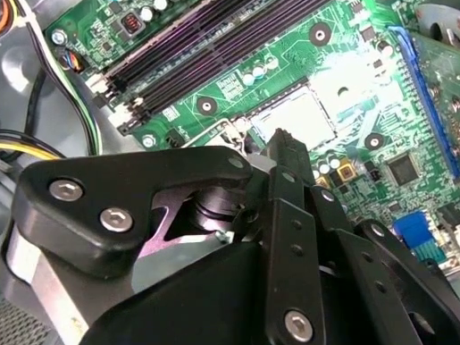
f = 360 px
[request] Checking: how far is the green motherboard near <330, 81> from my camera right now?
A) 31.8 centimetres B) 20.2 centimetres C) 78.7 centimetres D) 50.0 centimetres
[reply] B
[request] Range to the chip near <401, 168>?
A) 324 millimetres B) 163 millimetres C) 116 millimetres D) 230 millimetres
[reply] D
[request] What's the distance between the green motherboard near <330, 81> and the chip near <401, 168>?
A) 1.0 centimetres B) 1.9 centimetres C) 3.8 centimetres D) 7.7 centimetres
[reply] D
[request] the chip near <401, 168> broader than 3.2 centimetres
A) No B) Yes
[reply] A
